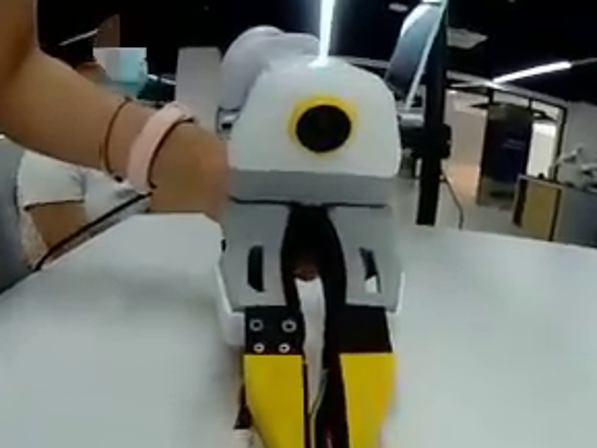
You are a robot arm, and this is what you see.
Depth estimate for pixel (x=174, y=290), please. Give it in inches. 12.4 inches
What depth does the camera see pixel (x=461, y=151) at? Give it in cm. 549.2 centimetres
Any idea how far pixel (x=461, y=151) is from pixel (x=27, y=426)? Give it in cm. 591.0 centimetres
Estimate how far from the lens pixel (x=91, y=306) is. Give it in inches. 10.9 inches
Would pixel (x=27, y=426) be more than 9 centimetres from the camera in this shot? yes
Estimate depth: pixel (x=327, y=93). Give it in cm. 17.2 centimetres
